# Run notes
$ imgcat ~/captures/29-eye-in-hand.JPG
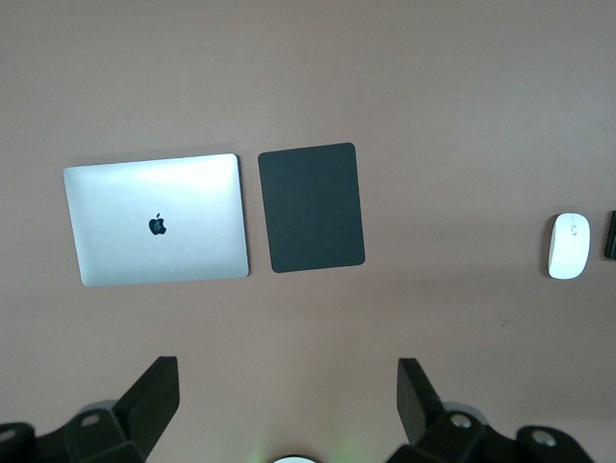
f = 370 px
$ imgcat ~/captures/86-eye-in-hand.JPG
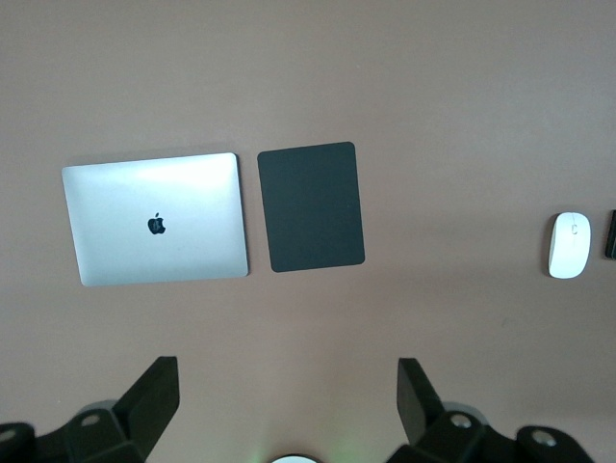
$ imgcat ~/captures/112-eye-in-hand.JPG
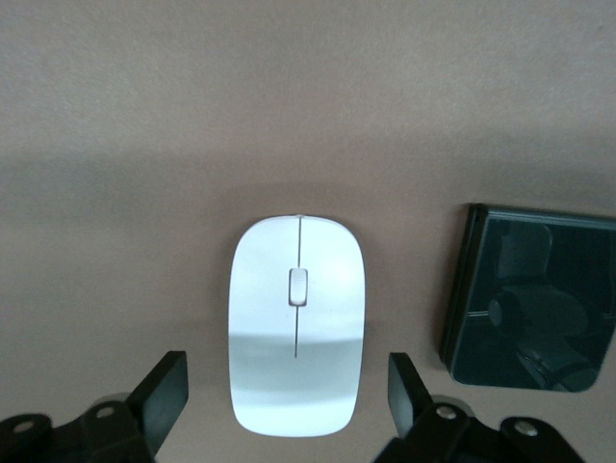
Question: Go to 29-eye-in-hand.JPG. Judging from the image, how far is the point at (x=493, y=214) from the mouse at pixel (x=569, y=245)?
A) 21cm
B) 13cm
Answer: B

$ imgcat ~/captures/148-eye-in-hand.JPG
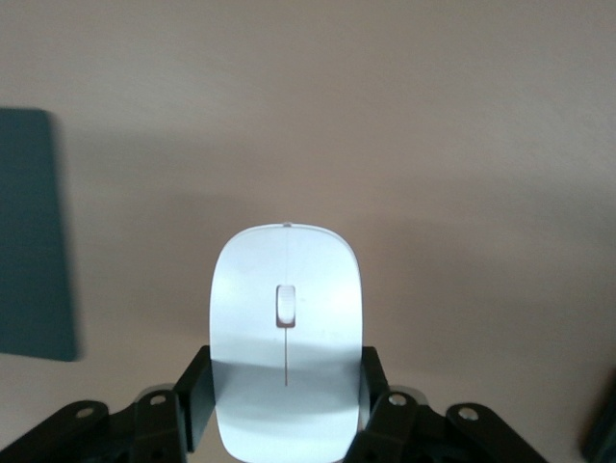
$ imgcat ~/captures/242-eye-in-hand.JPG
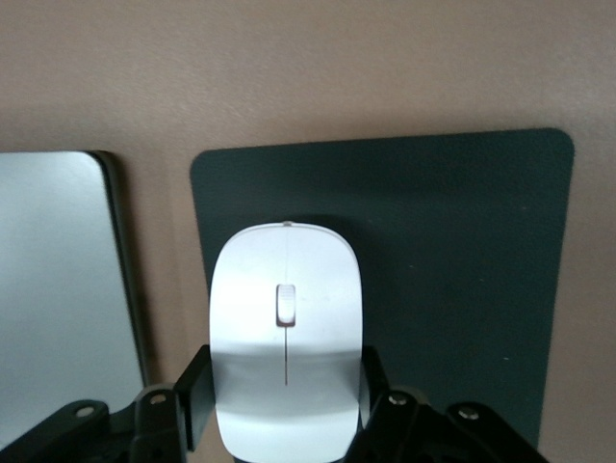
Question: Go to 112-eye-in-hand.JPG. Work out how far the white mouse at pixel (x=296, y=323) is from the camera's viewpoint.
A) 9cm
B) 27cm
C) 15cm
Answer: C

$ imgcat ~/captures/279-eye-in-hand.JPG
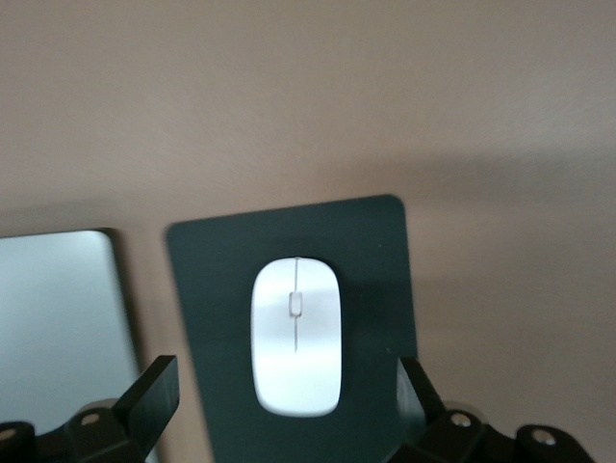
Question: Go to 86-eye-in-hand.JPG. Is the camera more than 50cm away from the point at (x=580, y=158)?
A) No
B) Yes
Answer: B

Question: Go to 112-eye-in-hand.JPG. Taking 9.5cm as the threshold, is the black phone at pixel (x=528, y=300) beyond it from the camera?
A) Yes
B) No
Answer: A

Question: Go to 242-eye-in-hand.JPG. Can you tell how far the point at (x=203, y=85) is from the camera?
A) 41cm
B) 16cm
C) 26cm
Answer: B

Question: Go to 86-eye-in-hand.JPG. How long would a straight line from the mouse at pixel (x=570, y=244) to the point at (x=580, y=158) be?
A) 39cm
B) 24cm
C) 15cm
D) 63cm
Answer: C

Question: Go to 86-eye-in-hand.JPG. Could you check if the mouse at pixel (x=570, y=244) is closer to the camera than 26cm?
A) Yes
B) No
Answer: B

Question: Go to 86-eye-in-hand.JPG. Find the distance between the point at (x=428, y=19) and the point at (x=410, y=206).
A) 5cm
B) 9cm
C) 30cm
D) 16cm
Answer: C

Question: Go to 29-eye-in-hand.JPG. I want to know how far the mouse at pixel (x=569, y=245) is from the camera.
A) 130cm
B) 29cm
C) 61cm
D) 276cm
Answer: C

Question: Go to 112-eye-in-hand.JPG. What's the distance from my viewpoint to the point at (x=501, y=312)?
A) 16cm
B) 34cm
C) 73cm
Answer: A

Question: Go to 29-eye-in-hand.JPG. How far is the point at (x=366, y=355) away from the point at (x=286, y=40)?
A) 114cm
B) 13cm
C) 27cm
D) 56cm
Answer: D

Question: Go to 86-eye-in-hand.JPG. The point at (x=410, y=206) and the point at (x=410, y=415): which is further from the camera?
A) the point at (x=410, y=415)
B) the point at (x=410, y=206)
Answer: B

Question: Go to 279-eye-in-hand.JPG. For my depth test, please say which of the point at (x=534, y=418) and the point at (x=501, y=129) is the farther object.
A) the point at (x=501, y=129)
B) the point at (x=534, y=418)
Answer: B

